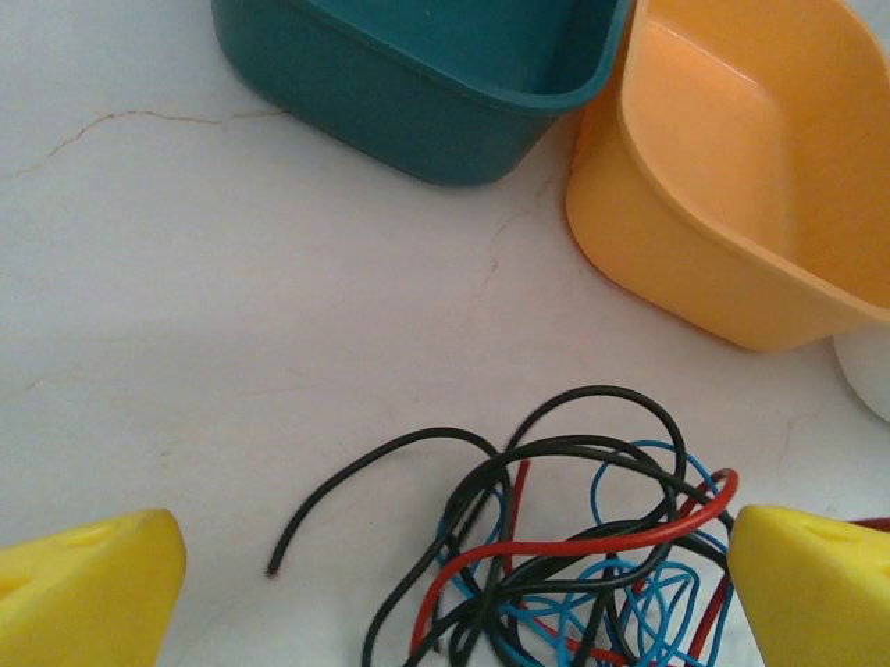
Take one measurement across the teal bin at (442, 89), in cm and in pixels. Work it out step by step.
Physical size ≈ 13.3 cm
Edges: (257, 93), (598, 93)
Size in pixels = 598 - 257 = 341 px
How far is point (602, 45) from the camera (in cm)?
21.6
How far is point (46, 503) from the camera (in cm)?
14.7
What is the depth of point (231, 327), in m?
0.185
